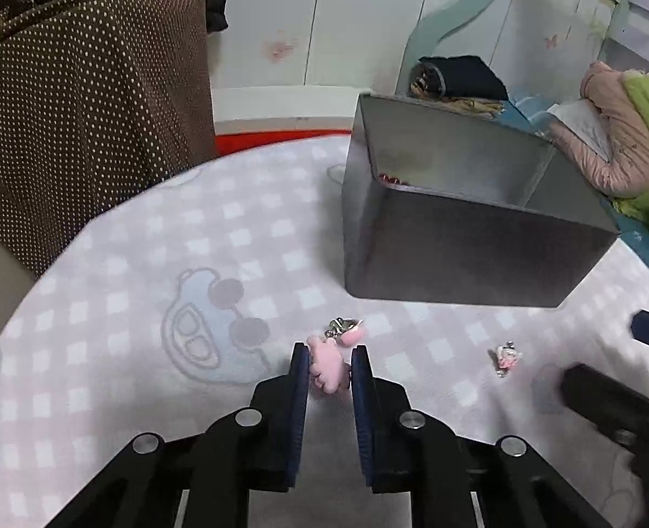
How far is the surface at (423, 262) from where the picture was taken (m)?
0.143 m
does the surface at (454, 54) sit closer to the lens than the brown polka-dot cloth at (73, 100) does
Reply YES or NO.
NO
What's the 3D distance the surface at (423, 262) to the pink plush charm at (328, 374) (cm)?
6.3 cm
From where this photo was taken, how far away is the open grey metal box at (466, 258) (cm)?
14.0 cm
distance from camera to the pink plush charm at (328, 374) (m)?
0.128 m
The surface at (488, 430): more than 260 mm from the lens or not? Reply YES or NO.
NO
